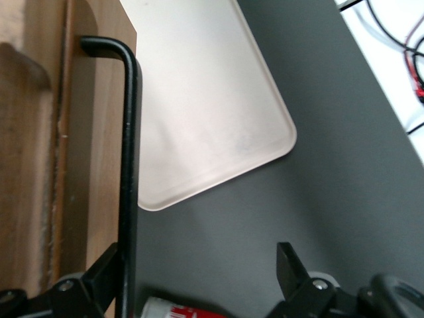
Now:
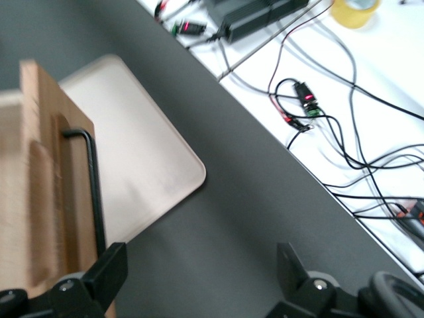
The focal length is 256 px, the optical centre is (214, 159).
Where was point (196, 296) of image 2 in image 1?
[247, 284]
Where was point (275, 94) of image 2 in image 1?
[414, 51]
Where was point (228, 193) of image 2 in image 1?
[315, 173]
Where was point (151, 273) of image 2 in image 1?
[199, 246]
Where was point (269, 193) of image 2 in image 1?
[368, 186]
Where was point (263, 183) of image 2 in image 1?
[364, 170]
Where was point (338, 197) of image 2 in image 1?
out of view
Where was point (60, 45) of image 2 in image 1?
out of view
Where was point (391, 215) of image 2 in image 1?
out of view
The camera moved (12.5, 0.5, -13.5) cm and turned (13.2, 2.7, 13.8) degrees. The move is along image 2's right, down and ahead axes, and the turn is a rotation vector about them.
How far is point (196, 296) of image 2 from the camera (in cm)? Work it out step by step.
Match in image 1: (247, 284)
Lens distortion: small
With the camera's turn undone = (247, 284) rotated by (-13.2, -2.7, -13.8) degrees = (280, 353)
Parallax in x = 280 − 196 = 84 px
Pixels from centre = 280 − 214 = 66 px
Depth = (focal length × move right − pixels from centre × move ahead) / parallax = (256 × 12.5 − 66 × (-13.5)) / 84 = (3200 − (-891)) / 84 = 4091 / 84 = 48.7 cm
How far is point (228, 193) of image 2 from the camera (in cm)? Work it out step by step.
Match in image 1: (315, 173)
Lens distortion: small
With the camera's turn undone = (315, 173) rotated by (-13.2, -2.7, -13.8) degrees = (312, 209)
Parallax in x = 312 − 228 = 84 px
Pixels from centre = 312 − 214 = 98 px
Depth = (focal length × move right − pixels from centre × move ahead) / parallax = (256 × 12.5 − 98 × (-13.5)) / 84 = (3200 − (-1323)) / 84 = 4523 / 84 = 53.8 cm
